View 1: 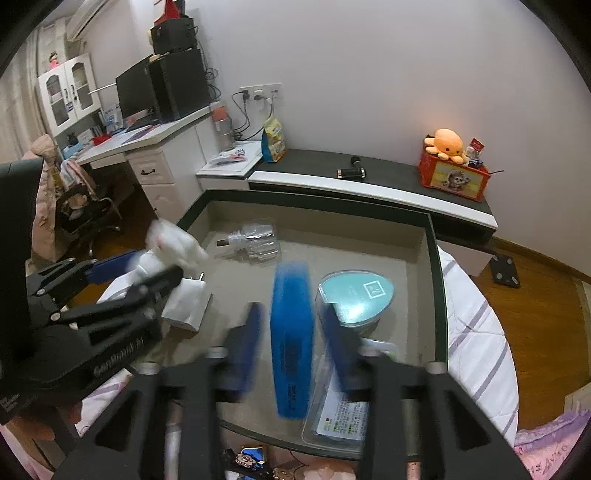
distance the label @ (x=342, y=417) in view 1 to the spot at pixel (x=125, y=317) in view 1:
14.8 cm
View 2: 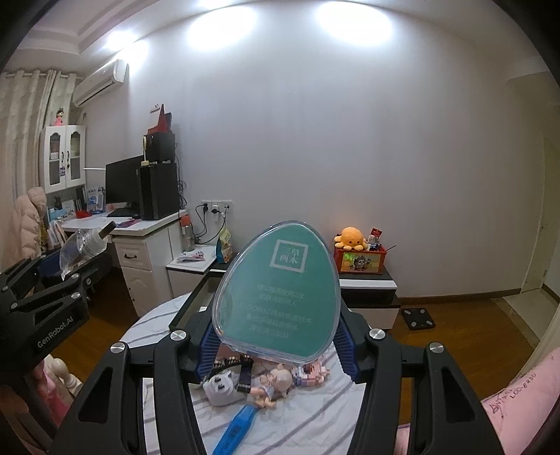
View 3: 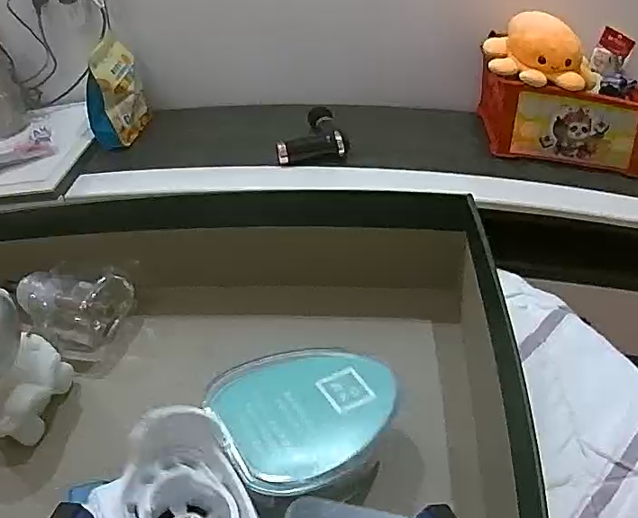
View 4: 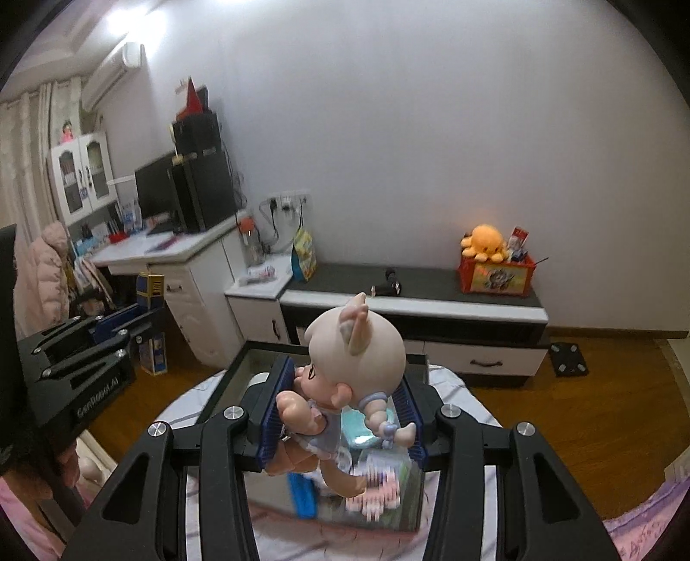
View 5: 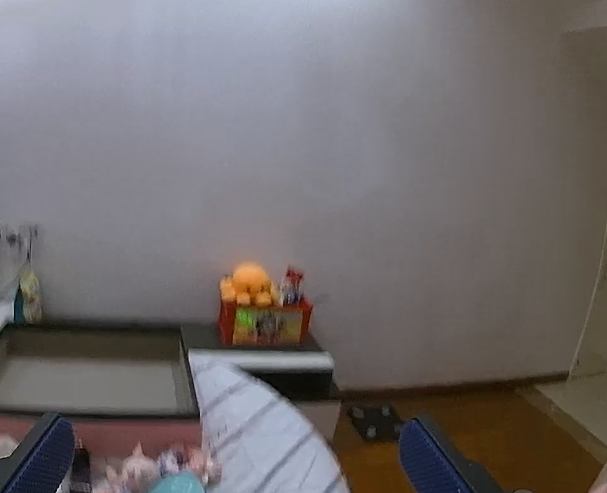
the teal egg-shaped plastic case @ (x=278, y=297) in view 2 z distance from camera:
8.7 cm
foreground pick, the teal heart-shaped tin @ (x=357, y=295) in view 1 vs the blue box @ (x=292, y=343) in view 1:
the blue box
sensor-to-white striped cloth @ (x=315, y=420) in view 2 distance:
22.8 cm
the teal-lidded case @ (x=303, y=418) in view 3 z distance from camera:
17.7 cm
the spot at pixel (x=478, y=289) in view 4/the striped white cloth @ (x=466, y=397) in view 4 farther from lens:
the spot at pixel (x=478, y=289) in view 4
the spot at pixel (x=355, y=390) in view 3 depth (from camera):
18.6 cm
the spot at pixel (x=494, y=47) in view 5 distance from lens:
175.2 cm
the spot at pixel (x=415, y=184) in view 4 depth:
107.0 cm
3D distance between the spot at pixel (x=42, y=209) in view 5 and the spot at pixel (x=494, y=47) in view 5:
230.6 cm
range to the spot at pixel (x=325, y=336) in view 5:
171.8 cm
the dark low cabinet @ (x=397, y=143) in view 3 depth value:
104.1 cm
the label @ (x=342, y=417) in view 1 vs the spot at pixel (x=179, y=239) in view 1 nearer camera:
the label @ (x=342, y=417) in view 1
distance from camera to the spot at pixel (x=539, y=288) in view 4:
113.5 cm
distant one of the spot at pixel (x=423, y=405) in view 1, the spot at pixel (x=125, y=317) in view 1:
the spot at pixel (x=125, y=317) in view 1
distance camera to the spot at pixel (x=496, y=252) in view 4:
93.5 cm
